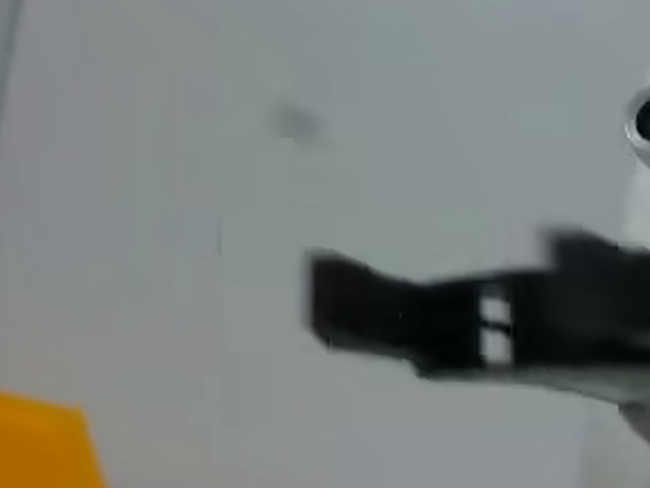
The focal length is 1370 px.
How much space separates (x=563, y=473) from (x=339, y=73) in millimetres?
267

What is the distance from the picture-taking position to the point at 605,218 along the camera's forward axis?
806 millimetres

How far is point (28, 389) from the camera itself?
0.866m

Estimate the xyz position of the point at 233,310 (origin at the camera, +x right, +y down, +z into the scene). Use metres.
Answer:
(-0.056, 0.041, 0.843)

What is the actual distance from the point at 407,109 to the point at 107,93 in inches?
7.42

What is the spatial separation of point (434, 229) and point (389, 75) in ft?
0.313

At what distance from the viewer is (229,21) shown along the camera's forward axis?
33.01 inches

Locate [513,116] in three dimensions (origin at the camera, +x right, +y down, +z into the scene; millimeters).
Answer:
(109, -75, 813)

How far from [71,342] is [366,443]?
195 millimetres

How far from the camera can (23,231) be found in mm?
864

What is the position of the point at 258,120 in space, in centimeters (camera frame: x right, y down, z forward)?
(-4.0, -7.5, 83.7)

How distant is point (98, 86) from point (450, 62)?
219mm

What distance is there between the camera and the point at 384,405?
830 millimetres

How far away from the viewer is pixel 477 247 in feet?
2.685

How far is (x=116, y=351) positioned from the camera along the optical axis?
85.6 cm

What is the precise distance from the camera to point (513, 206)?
0.815m

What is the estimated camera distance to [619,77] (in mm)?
803

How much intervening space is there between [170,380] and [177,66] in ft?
0.640
